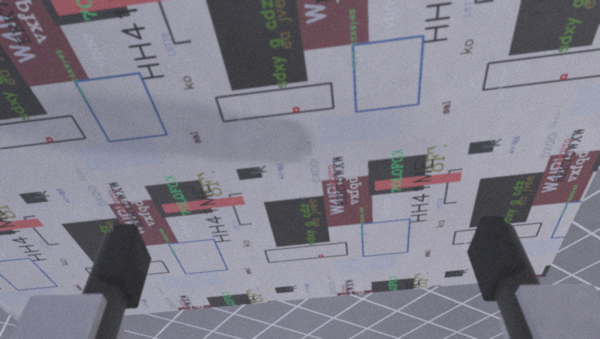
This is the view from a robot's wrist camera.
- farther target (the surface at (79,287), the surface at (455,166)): The surface at (79,287)
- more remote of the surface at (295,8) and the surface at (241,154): The surface at (241,154)
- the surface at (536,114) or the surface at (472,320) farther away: The surface at (472,320)
